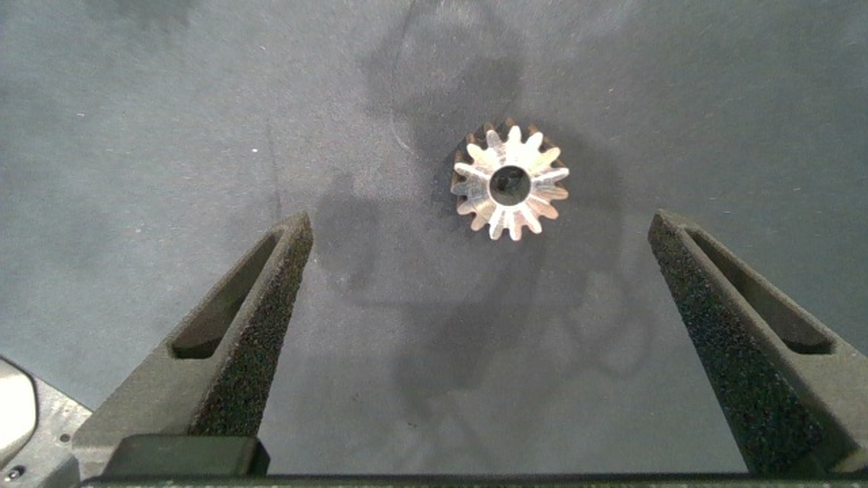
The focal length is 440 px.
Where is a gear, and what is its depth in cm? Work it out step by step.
Pixel: (507, 187)
Edge pixels: (507, 227), (513, 125)
Size in the image = √((513 − 507)² + (227 − 125)²) = 102 px
Real size ≈ 3.7 cm
Depth = focal length × real size ÷ size in the image = 440 × 3.7 ÷ 102 = 16.0 cm
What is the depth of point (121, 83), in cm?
17.6
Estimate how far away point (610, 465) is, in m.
0.240
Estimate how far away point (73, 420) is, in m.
0.333
